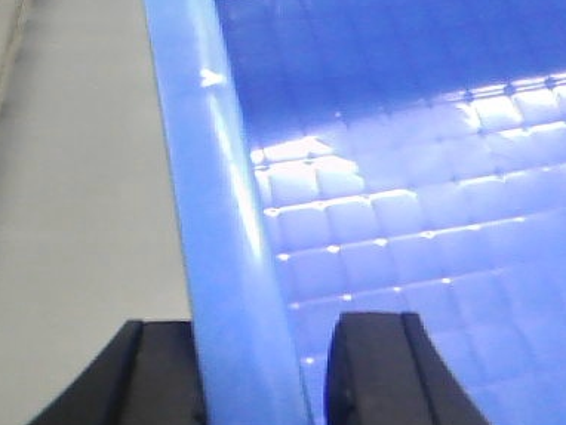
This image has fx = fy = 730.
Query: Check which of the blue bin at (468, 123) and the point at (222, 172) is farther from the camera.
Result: I think the blue bin at (468, 123).
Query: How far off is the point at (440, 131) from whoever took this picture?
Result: About 32.8 centimeters from the camera.
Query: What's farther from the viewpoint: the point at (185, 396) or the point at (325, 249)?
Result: That would be the point at (325, 249).
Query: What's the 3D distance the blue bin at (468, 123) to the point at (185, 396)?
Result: Somewhere around 25.7 centimeters.
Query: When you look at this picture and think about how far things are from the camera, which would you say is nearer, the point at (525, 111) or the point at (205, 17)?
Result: Looks like the point at (205, 17).
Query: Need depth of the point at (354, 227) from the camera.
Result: That's 29.8 centimeters.
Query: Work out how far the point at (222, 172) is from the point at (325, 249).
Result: About 19.6 centimeters apart.
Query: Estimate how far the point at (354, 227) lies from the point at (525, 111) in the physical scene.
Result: roughly 9.4 centimeters
